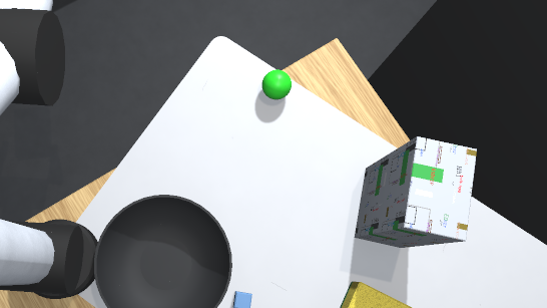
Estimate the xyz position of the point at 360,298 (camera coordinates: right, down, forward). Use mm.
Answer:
(104, 175, 615)

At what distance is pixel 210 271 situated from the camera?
0.62 m

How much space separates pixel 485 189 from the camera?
3.782 feet

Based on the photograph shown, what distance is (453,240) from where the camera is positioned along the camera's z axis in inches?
20.70

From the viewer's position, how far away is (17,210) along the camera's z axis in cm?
131.0

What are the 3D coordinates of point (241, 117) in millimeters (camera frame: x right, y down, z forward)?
(-44, -50, 685)

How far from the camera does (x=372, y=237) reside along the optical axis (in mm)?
629

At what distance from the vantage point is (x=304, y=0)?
1.57 meters

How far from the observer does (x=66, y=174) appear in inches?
53.25

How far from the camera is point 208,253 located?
0.62 metres

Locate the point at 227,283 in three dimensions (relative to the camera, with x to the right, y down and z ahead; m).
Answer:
(-0.054, 0.154, 0.585)

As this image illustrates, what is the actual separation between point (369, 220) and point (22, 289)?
40.5cm

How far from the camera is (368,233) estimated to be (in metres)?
0.61
